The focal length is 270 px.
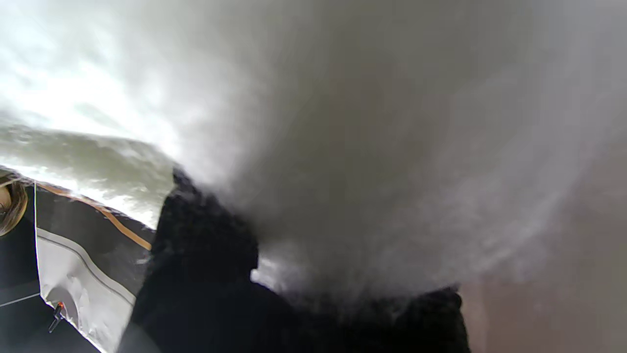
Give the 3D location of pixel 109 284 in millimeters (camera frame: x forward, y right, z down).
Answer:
(818, -610, 298)

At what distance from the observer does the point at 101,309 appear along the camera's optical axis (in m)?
0.853

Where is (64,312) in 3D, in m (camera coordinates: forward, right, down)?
(0.962, -0.890, 0.456)

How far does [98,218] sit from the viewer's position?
0.811 meters

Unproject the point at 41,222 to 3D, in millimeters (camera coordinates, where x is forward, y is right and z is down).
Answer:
(941, -952, 125)

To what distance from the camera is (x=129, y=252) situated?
761 mm

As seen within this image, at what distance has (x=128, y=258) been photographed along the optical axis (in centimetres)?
76.6

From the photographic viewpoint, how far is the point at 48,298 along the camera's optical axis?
3.273 feet

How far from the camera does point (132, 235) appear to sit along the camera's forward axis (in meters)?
0.748

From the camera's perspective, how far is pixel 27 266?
2691 mm

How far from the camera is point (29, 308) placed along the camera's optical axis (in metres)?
2.562

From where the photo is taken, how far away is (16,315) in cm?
247.5
